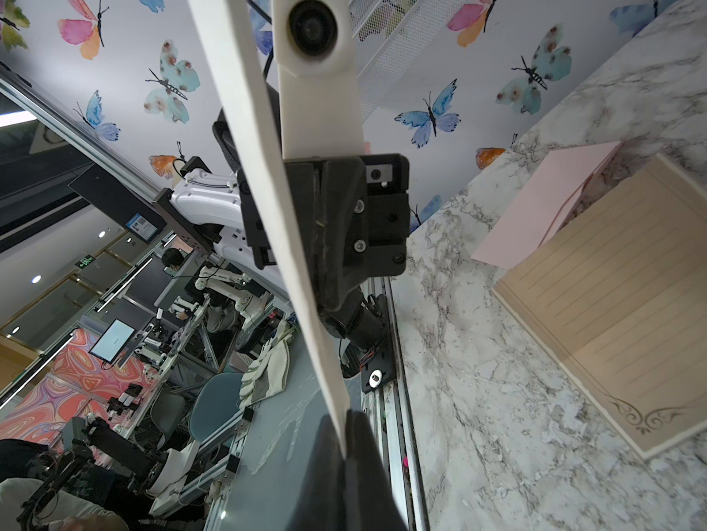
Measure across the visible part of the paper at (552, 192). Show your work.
Real size ≈ 22.0 cm
Opposite edges: (497, 266), (588, 145)
Size in pixels = sqrt((588 - 497)^2 + (266 - 145)^2) = 151 px
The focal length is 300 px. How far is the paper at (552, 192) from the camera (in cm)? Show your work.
Depth = focal length * real size / size in pixels = 300 * 22.0 / 151 = 43.7 cm
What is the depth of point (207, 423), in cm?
126.4
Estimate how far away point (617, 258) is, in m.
0.290
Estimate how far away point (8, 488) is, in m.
0.749
